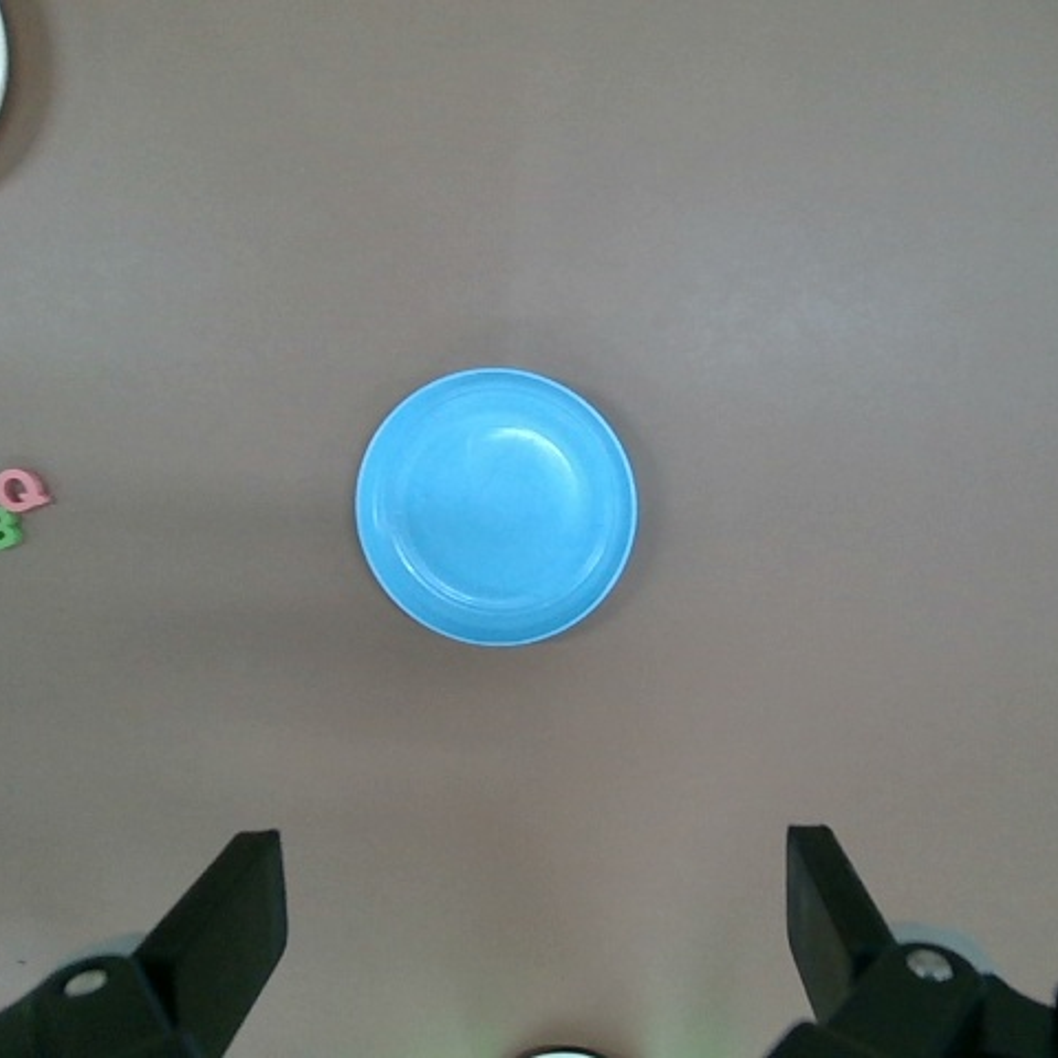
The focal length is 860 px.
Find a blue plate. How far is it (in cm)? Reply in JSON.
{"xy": [494, 508], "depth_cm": 62.0}
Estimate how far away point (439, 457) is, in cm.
61.5
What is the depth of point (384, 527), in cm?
61.6
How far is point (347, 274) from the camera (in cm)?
60.1
